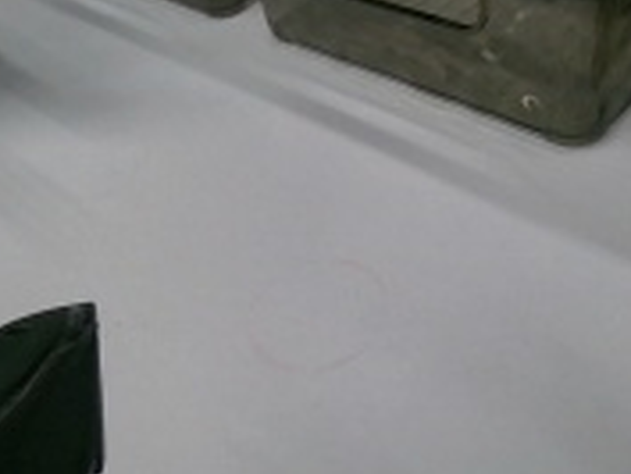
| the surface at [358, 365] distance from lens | 0.196 metres |
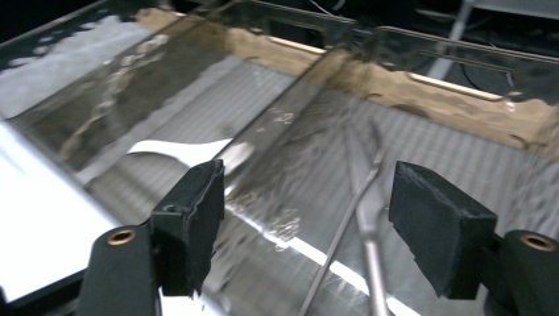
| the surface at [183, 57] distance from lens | 0.334 metres |
